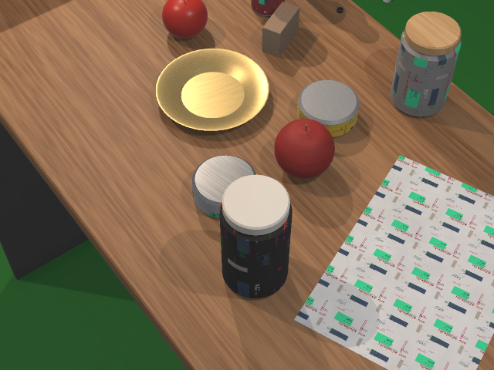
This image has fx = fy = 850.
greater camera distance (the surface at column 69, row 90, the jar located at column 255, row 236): The surface at column 69, row 90
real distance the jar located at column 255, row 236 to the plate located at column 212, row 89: 0.372 m
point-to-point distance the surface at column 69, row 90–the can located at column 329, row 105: 0.381 m
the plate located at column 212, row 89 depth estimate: 1.236 m
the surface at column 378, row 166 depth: 1.155 m
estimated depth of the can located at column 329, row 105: 1.175 m
